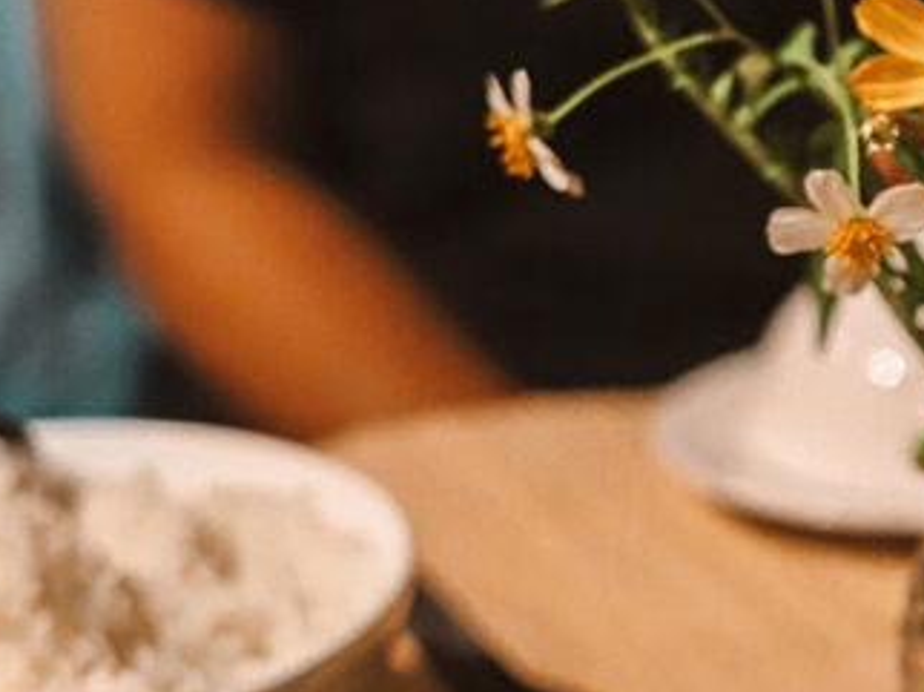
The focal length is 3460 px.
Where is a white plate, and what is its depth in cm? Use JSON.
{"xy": [779, 480], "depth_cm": 98.7}
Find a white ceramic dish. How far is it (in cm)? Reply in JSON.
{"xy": [816, 423], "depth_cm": 98.7}
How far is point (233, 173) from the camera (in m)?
1.321
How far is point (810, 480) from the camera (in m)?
0.984
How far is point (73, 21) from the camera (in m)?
1.354
